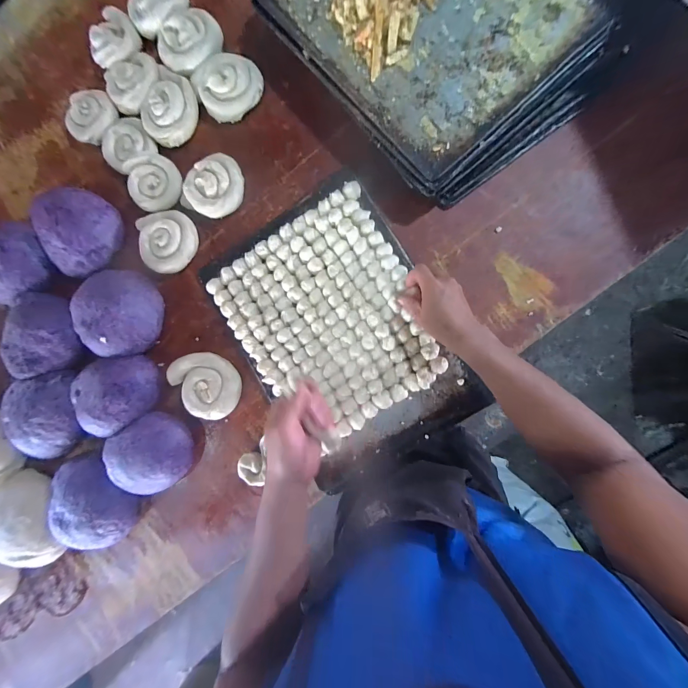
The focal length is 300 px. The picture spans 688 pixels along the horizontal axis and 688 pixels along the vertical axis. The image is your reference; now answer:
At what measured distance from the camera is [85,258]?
1.834 ft

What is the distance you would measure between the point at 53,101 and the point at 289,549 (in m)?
0.95

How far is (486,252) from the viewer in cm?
48.3

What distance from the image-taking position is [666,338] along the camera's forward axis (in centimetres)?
100.4

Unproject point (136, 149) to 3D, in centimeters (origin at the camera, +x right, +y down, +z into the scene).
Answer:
(-38.6, -36.1, 55.0)

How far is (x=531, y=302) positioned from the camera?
0.47 m

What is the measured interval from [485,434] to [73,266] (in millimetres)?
1350

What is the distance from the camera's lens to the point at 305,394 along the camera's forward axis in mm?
346

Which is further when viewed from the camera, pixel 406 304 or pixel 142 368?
pixel 142 368

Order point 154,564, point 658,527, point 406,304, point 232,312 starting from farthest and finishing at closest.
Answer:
point 154,564 → point 232,312 → point 406,304 → point 658,527

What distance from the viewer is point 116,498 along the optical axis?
0.54 metres

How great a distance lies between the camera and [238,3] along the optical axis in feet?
1.77

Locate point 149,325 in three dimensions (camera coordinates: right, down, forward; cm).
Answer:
(-36.2, -3.4, 55.0)

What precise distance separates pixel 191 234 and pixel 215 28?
0.37 m

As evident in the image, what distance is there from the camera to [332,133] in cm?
51.6

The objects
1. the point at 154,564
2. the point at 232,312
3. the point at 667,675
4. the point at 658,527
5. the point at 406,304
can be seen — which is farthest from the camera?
the point at 154,564

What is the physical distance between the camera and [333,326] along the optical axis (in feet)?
1.62

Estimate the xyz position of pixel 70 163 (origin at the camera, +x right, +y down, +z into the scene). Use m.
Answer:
(-0.557, -0.367, 0.603)

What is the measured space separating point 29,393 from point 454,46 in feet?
3.05

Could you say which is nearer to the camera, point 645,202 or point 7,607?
point 645,202

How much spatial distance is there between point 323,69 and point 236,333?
1.449 ft

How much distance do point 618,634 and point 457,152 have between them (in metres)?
0.51
